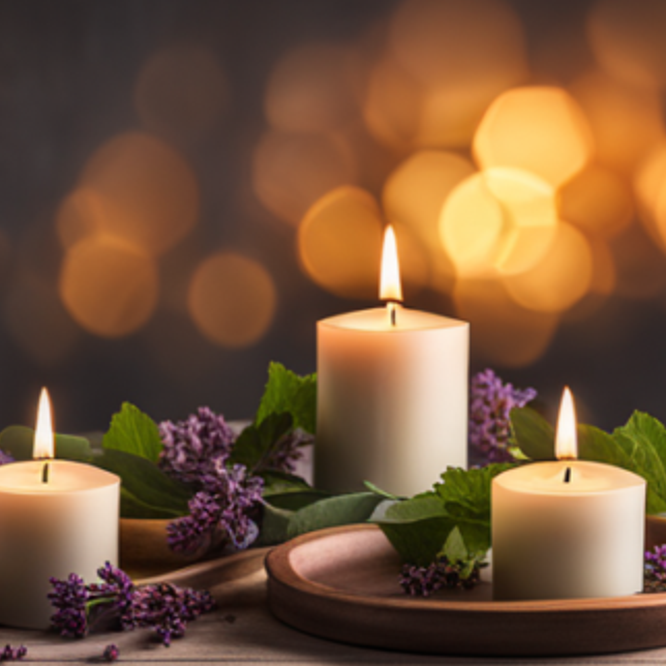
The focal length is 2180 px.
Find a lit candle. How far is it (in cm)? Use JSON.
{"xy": [389, 394], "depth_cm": 81.6}
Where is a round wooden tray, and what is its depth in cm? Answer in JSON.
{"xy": [482, 625], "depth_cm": 69.1}
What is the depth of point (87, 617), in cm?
72.0
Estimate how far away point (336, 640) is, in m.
0.709
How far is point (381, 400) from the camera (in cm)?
81.7
